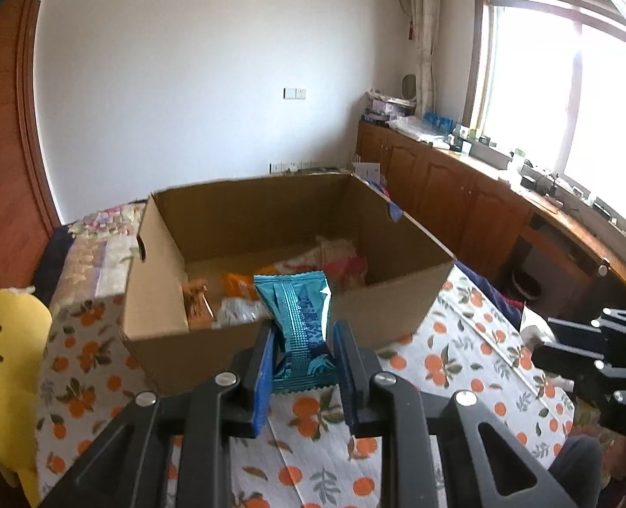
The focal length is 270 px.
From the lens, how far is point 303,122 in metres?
1.866

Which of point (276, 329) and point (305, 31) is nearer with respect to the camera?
point (276, 329)

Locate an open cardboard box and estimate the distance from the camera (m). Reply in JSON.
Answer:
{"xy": [379, 315], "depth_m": 0.237}

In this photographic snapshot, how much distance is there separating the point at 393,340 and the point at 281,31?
197.4 centimetres

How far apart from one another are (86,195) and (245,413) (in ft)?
7.127

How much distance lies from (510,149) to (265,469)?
2021 mm

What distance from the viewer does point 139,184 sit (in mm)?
1593

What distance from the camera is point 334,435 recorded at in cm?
21.2

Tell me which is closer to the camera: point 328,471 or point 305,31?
point 328,471

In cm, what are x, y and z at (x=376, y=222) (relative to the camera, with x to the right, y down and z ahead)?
(8.7, -4.4, 36.4)

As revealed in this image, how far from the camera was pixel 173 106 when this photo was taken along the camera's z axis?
1.401 m

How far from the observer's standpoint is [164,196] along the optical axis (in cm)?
30.9

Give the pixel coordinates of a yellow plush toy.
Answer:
(0, 363)

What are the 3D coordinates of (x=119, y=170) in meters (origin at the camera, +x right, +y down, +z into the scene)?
(-1.357, -0.596, 1.458)

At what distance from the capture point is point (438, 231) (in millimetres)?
1567

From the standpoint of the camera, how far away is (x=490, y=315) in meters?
0.353

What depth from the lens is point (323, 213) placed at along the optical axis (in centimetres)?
42.7

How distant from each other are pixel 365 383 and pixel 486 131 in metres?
2.115

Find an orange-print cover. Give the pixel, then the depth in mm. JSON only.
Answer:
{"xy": [462, 363], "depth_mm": 284}

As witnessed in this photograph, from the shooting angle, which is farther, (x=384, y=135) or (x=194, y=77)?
(x=384, y=135)

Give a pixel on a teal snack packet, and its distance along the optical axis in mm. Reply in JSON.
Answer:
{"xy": [299, 315], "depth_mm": 119}
